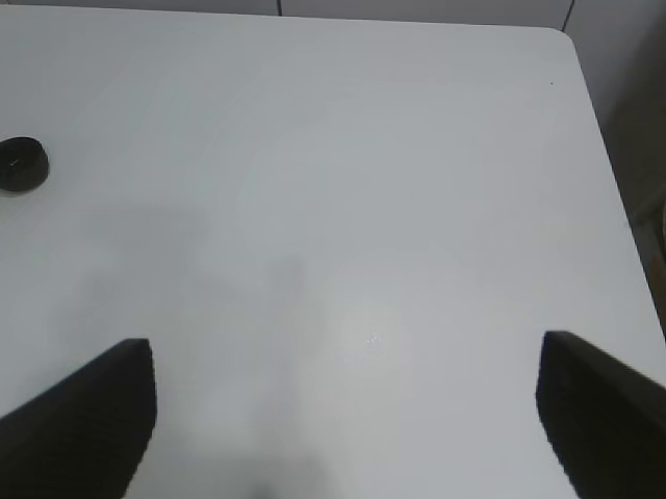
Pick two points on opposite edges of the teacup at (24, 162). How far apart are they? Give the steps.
Real size ≈ 5.7 cm
Endpoints: (24, 137), (24, 192)
Apparent size = 192 - 137 = 55 px
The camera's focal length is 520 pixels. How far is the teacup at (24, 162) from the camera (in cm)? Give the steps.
Depth = focal length * real size / apparent size = 520 * 5.7 / 55 = 53.9 cm
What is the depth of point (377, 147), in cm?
57.4
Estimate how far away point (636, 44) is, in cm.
76.7
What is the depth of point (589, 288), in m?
0.48
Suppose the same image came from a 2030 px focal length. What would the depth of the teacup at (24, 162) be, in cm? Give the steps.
Depth = focal length * real size / apparent size = 2030 * 5.7 / 55 = 210.4 cm
